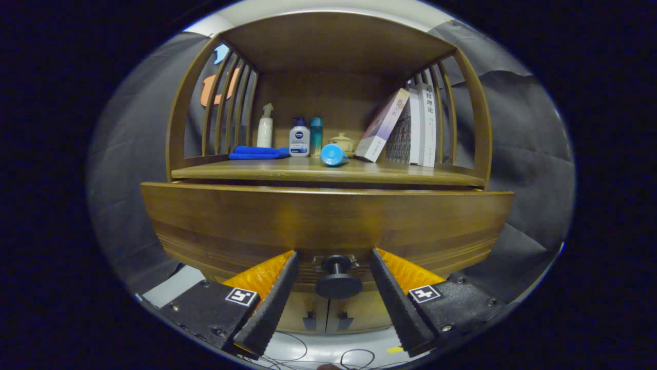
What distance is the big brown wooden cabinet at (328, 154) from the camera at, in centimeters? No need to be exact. 22 cm
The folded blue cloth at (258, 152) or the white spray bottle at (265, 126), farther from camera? the white spray bottle
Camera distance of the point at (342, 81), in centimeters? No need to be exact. 45 cm
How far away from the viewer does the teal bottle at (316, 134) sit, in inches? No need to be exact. 19 in
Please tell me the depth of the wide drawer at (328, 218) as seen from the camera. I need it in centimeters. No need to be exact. 13 cm
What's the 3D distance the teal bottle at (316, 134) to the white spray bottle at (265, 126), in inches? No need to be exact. 6 in
